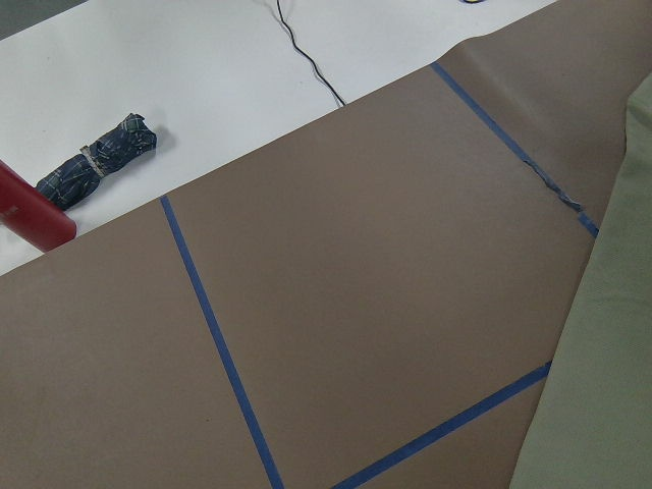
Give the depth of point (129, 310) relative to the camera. Maybe 53.9 cm.
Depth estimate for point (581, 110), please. Point (581, 110) sits about 57.4 cm away.
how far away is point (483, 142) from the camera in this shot Maybe 57.3 cm.
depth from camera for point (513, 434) 42.3 cm from the camera.
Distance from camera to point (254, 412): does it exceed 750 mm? no
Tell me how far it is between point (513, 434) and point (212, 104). roughly 67.5 cm
